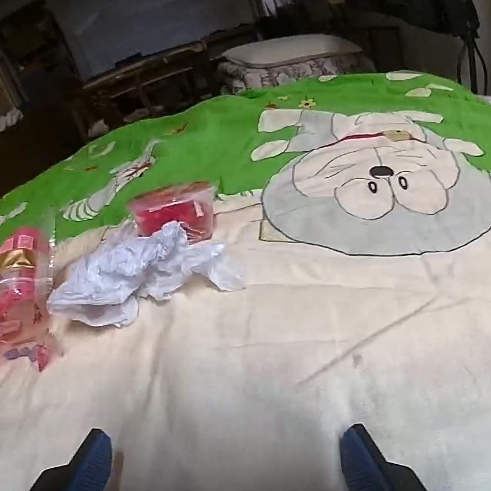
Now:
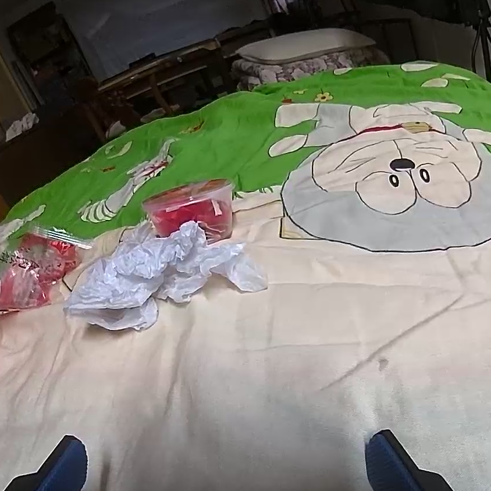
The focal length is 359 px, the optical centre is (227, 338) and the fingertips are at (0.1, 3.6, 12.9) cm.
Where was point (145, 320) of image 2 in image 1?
[126, 317]
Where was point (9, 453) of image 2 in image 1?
out of view
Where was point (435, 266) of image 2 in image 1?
[410, 270]
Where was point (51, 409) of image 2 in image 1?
[32, 404]
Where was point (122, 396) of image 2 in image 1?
[103, 390]
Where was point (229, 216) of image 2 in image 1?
[210, 217]
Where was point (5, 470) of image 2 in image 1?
out of view
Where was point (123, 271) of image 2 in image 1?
[105, 269]
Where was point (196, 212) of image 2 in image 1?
[178, 213]
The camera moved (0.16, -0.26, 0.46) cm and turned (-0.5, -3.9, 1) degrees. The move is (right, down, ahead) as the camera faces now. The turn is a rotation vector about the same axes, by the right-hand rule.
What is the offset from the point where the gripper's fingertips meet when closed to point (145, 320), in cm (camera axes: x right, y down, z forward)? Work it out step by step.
Same point in image 1: (126, 317)
Lens distortion: small
Without the rotation = (126, 317) rotated by (0.5, 3.9, -1) degrees = (151, 316)
Shift in x = 151 − 145 = 6 px, too small to triangulate
Depth by eye ≈ 18.0 cm
Right of the camera = (x − centre x) × depth ÷ focal length = (145 − 227) × 18.0 ÷ 359 = -4.1 cm
Down from the camera = (y − centre y) × depth ÷ focal length = (320 − 338) × 18.0 ÷ 359 = -0.9 cm
From the fingertips = (right, down, depth) − fingertips = (-4.1, -0.9, 18.0) − (0.1, 3.6, 12.9) = (-4.2, -4.5, 5.1) cm
Between the fingers? no
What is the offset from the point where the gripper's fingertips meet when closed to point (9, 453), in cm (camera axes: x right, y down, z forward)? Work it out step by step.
Same point in image 1: out of view, so can't triangulate
Depth by eye ≈ 15.7 cm
Right of the camera ≈ -11.5 cm
Down from the camera ≈ 6.1 cm
From the fingertips = (right, down, depth) − fingertips = (-11.5, 6.1, 15.7) − (0.1, 3.6, 12.9) = (-11.6, 2.5, 2.8) cm
Between the fingers? no
